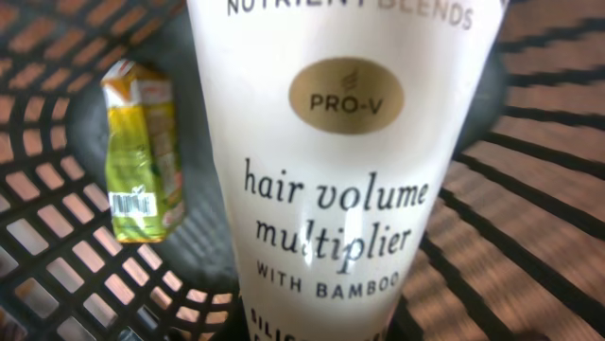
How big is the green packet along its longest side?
approx. 14 cm
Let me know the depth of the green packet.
approx. 23 cm
